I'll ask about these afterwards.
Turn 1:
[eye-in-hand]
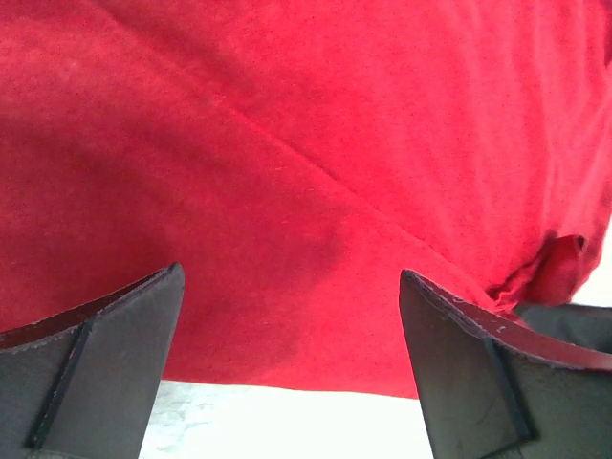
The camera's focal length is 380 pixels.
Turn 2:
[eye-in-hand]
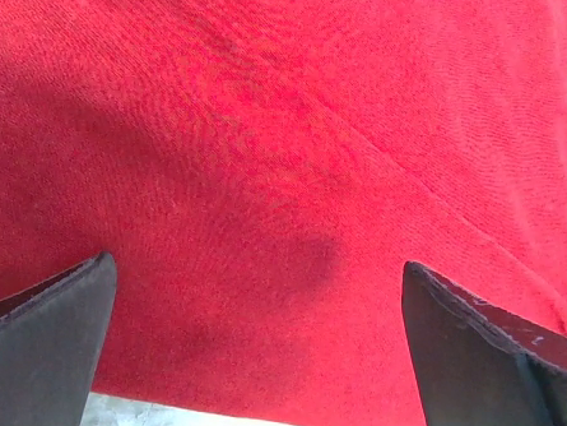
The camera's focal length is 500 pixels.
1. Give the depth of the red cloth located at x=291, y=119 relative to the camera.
Roughly 17.4 centimeters
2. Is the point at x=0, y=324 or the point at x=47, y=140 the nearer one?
The point at x=0, y=324
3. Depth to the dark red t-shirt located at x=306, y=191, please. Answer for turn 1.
Roughly 18.6 centimeters
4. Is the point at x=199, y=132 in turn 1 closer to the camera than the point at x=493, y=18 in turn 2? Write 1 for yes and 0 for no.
1
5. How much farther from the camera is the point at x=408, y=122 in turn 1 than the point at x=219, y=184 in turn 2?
4.7 centimeters
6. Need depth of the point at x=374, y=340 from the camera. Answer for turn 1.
Roughly 25.9 centimeters
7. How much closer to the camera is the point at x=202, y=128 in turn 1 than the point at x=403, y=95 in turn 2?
5.3 centimeters
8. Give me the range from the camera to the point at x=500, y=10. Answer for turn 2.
Roughly 21.8 centimeters
